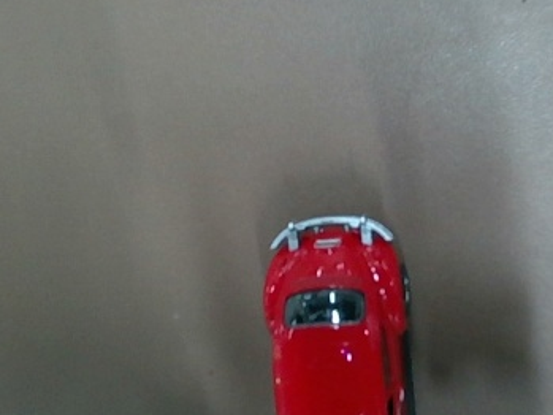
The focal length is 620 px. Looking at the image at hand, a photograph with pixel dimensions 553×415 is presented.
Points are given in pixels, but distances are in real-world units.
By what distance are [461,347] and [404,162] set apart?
0.067 meters

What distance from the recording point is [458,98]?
0.197 metres

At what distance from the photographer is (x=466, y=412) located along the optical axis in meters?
0.206

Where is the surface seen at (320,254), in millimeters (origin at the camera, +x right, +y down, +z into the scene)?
(14, 15, 190)

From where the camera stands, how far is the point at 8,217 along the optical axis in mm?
242

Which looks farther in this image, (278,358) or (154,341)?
(154,341)

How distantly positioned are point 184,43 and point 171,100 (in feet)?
0.065

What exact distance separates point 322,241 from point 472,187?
54 mm

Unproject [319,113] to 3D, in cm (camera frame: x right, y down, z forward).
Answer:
(1.5, -3.2, 20.9)

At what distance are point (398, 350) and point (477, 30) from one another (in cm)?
10.6

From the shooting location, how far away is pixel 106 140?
0.752 feet

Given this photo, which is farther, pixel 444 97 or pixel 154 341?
pixel 154 341

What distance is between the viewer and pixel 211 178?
0.221m

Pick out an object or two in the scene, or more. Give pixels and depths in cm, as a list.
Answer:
- toy (343, 393): 17.9 cm

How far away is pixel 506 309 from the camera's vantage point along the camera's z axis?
20.0 centimetres

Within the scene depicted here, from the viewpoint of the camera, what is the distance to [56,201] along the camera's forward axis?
237mm

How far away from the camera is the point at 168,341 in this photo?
23.1 cm

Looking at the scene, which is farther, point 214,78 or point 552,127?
point 214,78
